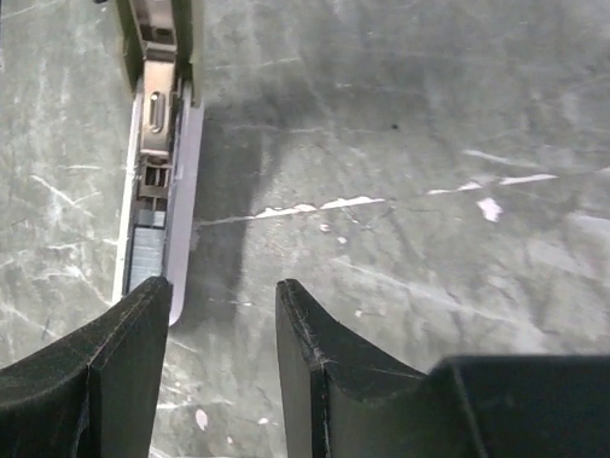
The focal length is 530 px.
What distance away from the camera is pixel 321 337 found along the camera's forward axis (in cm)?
9.8

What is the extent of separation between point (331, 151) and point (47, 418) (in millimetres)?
173

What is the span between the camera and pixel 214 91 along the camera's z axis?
239 millimetres

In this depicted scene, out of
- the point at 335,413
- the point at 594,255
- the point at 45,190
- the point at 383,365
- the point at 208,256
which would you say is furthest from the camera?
the point at 45,190

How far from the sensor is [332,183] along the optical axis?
0.214 meters

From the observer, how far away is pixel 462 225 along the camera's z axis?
0.197 metres

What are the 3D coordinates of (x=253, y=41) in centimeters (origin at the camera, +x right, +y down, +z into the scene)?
(-2.4, -8.5, 23.5)

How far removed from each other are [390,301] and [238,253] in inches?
2.62

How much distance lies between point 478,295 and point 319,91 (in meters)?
0.102

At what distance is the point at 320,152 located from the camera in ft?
0.714

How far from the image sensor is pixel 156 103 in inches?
7.15

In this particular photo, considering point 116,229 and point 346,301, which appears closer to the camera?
point 346,301

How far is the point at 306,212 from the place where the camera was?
8.52 inches

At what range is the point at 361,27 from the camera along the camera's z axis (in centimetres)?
21.9

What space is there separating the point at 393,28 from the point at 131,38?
105 millimetres

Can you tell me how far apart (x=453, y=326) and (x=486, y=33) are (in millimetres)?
109

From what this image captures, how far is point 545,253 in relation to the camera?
18.7cm

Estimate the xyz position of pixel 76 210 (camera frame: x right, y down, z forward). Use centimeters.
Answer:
(-11.7, -0.9, 25.7)

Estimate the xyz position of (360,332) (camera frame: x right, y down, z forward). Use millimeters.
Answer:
(20, 39, 203)

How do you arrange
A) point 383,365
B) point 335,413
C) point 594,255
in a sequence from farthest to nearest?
point 594,255 > point 383,365 > point 335,413

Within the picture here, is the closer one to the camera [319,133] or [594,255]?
[594,255]

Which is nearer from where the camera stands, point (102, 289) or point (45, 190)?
point (102, 289)

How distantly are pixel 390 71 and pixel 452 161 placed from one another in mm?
44
